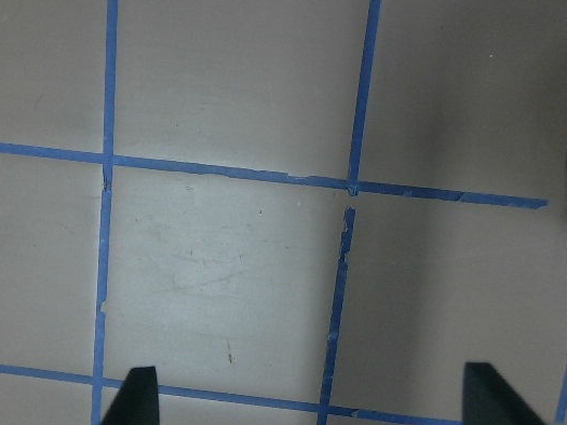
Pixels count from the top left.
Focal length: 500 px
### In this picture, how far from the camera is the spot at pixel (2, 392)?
53.3 centimetres

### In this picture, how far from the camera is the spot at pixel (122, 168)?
48.1 centimetres

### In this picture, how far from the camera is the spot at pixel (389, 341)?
51.1 centimetres

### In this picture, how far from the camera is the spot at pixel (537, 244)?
48.7 centimetres

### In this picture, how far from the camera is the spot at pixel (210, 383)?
52.5 centimetres

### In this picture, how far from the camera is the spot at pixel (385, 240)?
48.9 centimetres

